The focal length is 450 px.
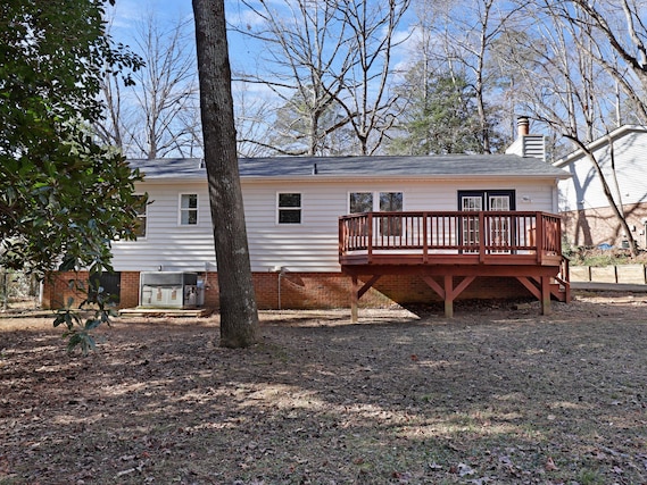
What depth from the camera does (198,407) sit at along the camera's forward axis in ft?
14.4

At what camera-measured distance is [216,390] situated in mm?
4828

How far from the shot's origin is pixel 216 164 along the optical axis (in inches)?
247

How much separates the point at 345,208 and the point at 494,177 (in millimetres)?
3666

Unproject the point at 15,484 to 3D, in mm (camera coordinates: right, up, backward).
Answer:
(-2036, -1600, -2978)

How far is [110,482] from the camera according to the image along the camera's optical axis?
9.93 ft

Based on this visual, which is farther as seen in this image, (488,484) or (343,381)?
(343,381)

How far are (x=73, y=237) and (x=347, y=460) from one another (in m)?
2.43

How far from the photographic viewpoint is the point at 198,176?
1146cm

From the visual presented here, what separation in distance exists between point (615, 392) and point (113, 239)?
16.5 feet

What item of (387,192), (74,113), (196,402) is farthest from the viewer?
(387,192)

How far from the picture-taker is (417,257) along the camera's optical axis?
9152 mm

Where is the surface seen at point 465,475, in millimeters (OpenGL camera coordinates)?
(958, -1572, -3082)

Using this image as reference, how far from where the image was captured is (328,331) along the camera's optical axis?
8.37 metres

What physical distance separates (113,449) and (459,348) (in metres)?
4.82

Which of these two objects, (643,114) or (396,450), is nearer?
(396,450)

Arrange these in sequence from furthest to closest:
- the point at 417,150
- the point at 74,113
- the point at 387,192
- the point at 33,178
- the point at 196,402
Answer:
1. the point at 417,150
2. the point at 387,192
3. the point at 74,113
4. the point at 196,402
5. the point at 33,178

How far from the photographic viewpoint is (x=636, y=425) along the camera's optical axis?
12.7 feet

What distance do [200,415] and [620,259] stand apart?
18.7 meters

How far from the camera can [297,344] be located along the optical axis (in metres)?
6.69

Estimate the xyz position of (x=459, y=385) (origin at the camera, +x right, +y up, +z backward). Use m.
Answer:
(1.49, -1.56, -4.98)

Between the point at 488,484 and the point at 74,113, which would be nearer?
the point at 488,484

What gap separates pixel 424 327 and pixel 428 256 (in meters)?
1.45
